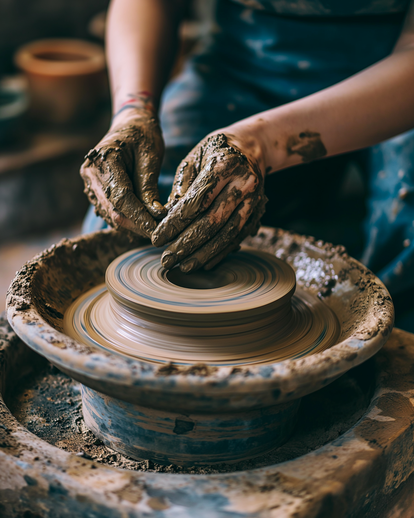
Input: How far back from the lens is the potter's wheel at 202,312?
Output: 77.0 cm
